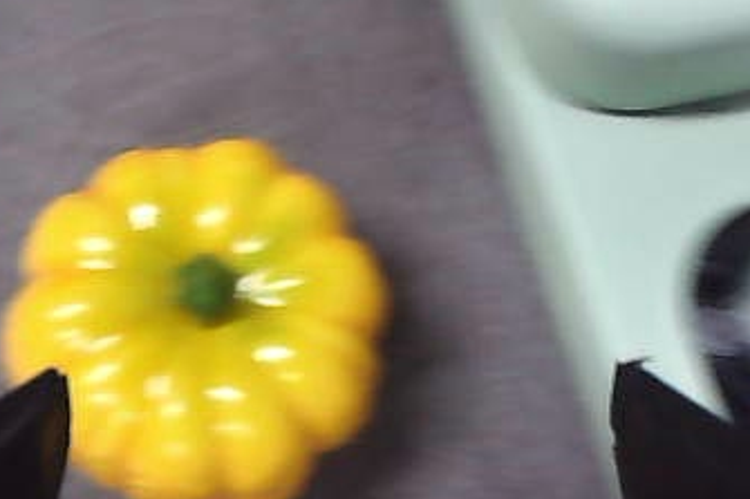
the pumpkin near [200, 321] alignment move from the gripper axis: left: 0.029 m, down: 0.033 m
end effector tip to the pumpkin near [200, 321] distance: 0.088 m
